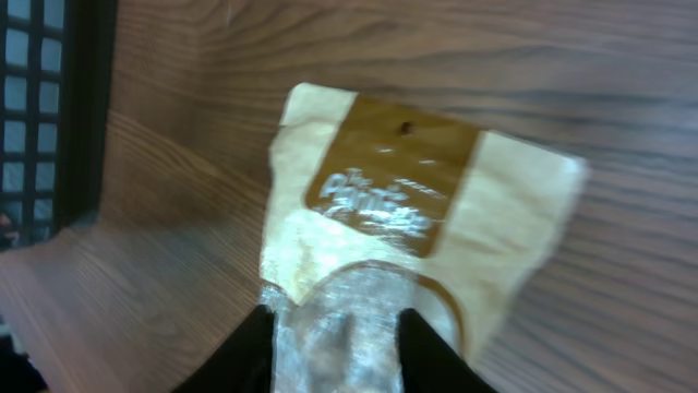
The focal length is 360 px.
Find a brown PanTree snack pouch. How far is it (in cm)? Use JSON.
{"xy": [412, 191], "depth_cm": 16.3}
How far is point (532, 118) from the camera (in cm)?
15.8
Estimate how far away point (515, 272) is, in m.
0.158
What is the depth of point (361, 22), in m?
0.201
